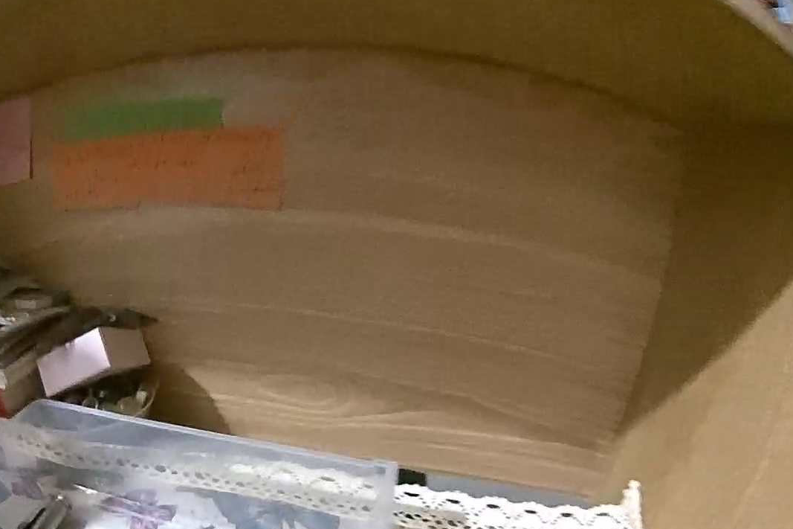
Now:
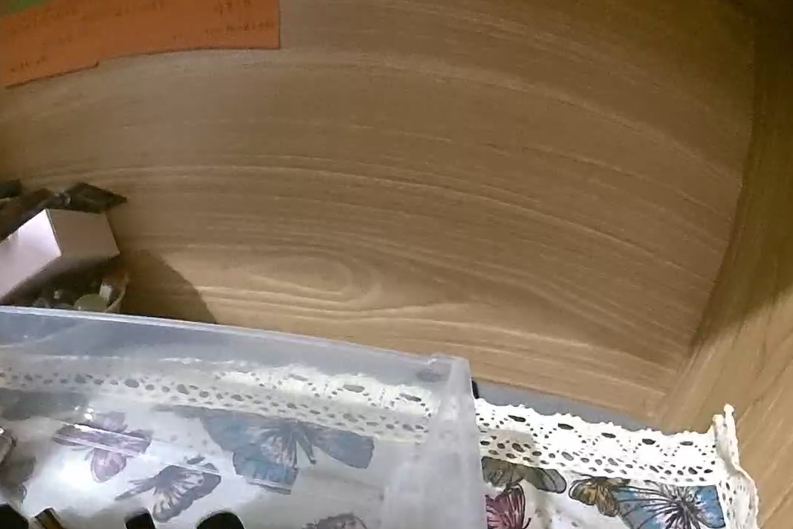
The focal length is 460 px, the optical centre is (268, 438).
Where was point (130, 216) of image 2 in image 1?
[161, 335]
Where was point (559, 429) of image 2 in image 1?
[487, 509]
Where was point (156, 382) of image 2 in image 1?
[179, 469]
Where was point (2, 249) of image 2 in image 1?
[60, 354]
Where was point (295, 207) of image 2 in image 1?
[290, 337]
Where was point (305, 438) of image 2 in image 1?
[289, 515]
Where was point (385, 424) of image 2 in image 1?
[349, 506]
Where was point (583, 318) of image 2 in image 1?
[520, 418]
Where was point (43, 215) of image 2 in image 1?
[96, 332]
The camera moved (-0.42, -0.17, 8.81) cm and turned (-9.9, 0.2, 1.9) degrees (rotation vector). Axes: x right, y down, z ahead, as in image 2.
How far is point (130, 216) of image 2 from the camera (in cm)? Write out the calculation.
In image 1: (161, 335)
Lens distortion: too large to triangulate
Depth ≈ 28.5 cm
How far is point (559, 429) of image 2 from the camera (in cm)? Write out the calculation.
In image 1: (487, 509)
Lens distortion: too large to triangulate
Depth ≈ 23.0 cm
